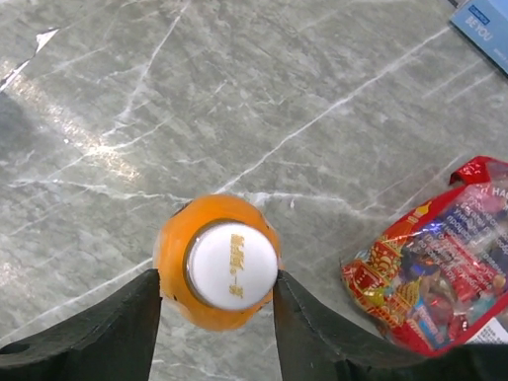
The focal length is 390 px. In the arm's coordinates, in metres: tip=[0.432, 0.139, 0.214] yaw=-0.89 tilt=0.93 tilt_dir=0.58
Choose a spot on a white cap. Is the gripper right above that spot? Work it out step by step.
White cap: pixel (233, 259)
Going straight down, the gripper lands at: (214, 279)
Offset right in the picture ≈ 0.006 m
Offset up in the picture ≈ 0.008 m
Picture right, in the arm's axes = (cos(yaw), sin(yaw)) = (cos(-0.89), sin(-0.89)) = (0.629, -0.777)
Picture up, in the arm's axes = (-sin(yaw), cos(yaw)) = (0.777, 0.629)
Move = offset right · picture right + offset up · picture up = 0.006 · (0.629, -0.777) + 0.008 · (0.777, 0.629) = (0.010, 0.000) m
New position = tip + move = (0.432, 0.139) + (0.010, 0.000) = (0.442, 0.139) m
Length of the move = √(0.010² + 0.000²) = 0.010 m
Lined up (within 0.02 m)? 0.010 < 0.02, so yes
